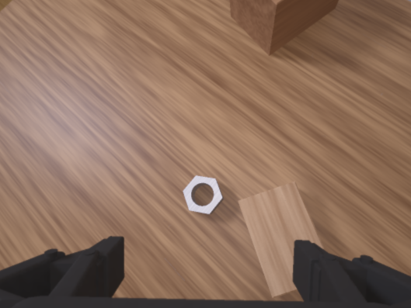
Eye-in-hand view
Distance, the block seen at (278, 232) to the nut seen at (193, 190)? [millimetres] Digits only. 67
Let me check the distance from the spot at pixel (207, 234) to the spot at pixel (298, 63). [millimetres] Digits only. 159
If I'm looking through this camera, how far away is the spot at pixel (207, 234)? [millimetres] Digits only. 183
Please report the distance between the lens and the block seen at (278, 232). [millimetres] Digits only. 156
